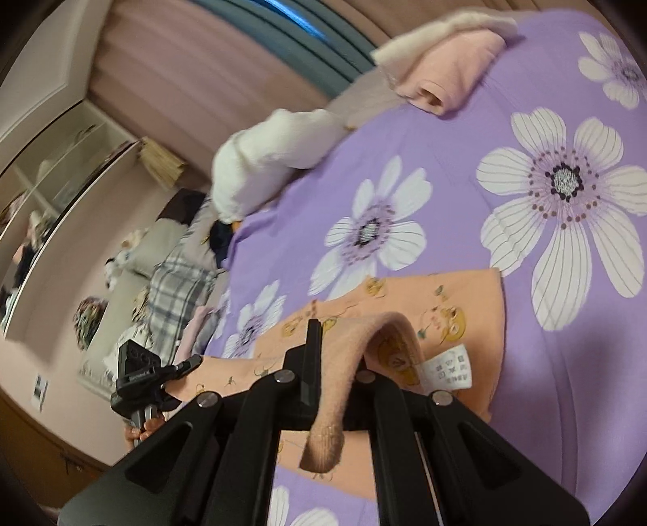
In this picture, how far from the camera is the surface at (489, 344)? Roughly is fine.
The depth is 14 centimetres.
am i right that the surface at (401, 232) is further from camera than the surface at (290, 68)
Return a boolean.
false
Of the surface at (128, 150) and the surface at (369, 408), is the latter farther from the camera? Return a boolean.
false
